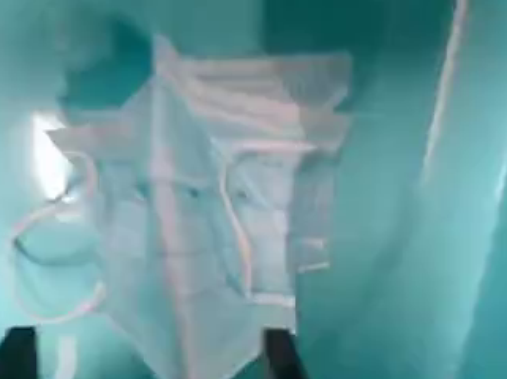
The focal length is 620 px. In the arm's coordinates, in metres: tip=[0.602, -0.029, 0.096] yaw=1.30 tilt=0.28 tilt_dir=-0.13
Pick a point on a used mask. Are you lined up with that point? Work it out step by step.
Used mask: pixel (199, 242)
Going straight down, the gripper lands at: (155, 238)
Error right in the image ≈ 0.016 m
Error up in the image ≈ -0.004 m
Image right, in the arm's axes = (cos(yaw), sin(yaw)) = (cos(1.30), sin(1.30)) = (0.267, 0.964)
Image up, in the arm's axes = (-sin(yaw), cos(yaw)) = (-0.964, 0.267)
Move = error right × image right + error up × image up = 0.016 × (0.267, 0.964) + (-0.004) × (-0.964, 0.267) = (0.008, 0.014) m
Goal = tip + move = (0.602, -0.029) + (0.008, 0.014) = (0.610, -0.015) m
Length of the move = √(0.008² + 0.014²) = 0.016 m
Lined up (within 0.02 m)? 0.016 < 0.02, so yes
